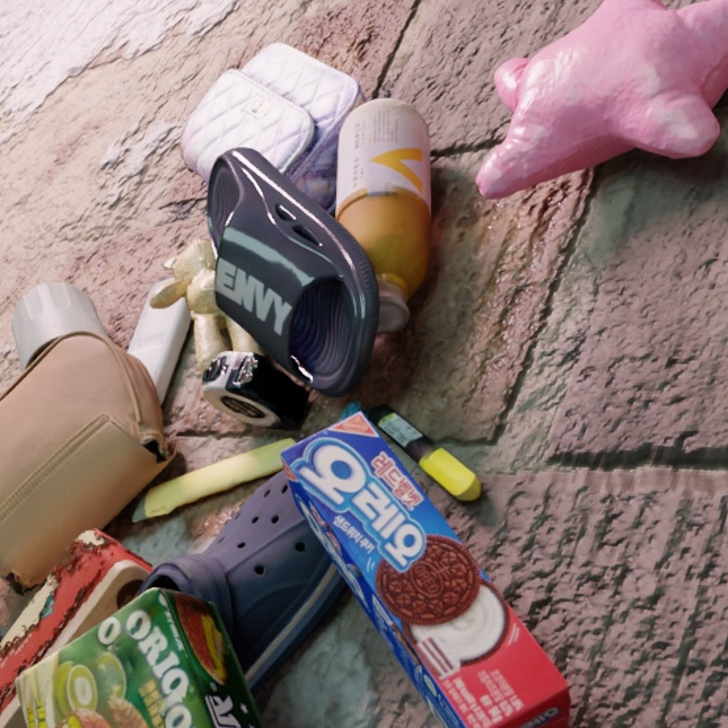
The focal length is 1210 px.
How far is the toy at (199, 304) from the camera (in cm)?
95.8
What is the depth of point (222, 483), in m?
0.873
